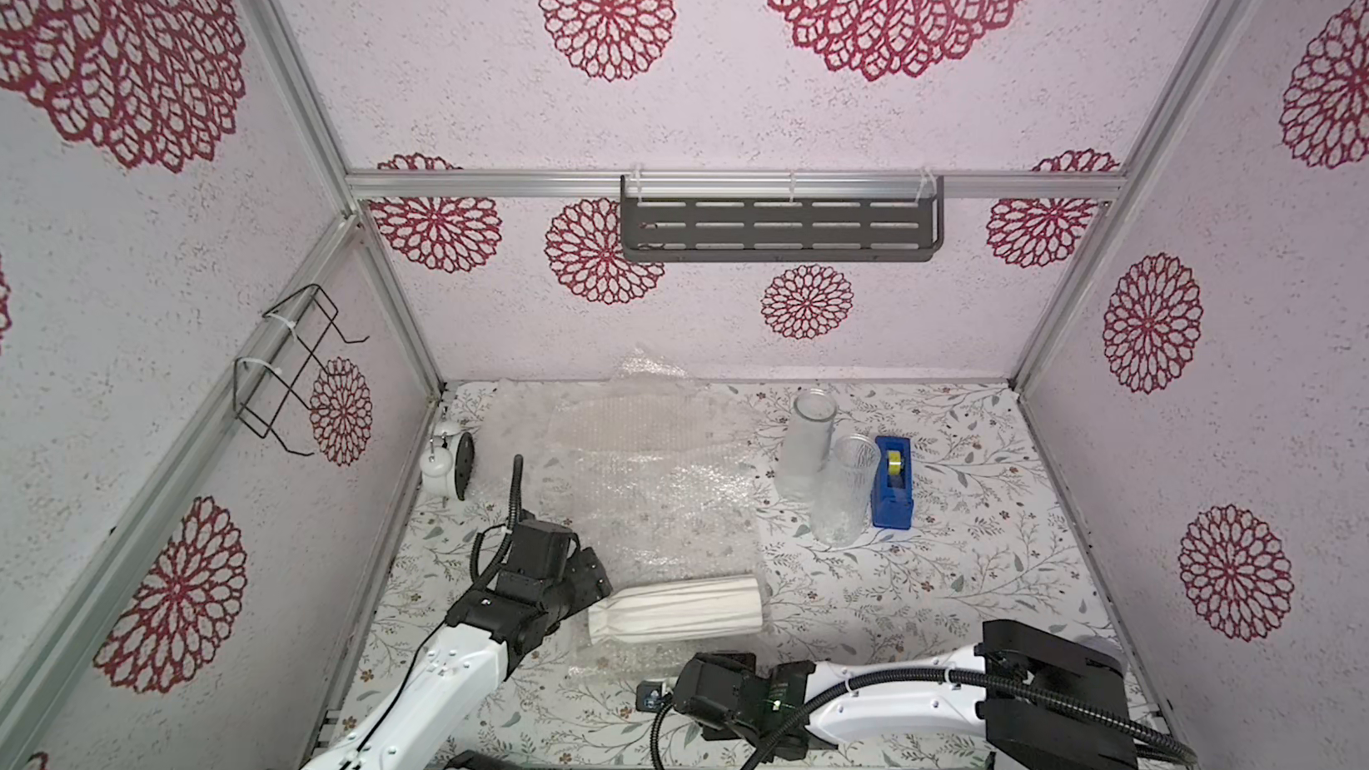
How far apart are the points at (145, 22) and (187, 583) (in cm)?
58.0
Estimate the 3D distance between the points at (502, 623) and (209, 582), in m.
0.401
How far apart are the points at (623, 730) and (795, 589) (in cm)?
32.2
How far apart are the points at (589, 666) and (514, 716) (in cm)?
11.5
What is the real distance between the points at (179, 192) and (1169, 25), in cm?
120.5
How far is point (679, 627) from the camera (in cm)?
85.3
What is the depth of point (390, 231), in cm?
101.7
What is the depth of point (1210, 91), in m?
0.821
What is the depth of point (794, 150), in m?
0.928
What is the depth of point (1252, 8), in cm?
75.6
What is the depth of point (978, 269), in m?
1.090
